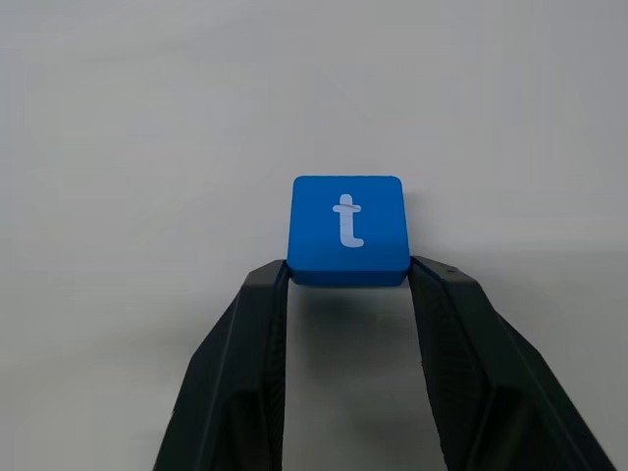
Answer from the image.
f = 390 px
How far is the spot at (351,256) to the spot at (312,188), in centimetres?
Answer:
About 2 cm
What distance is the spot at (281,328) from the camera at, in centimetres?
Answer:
About 8 cm
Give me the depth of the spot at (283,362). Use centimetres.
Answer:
About 8 cm
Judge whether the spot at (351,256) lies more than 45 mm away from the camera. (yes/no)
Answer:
Yes
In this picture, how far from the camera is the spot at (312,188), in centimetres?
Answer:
About 11 cm
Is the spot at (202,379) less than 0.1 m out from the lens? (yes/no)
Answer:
Yes
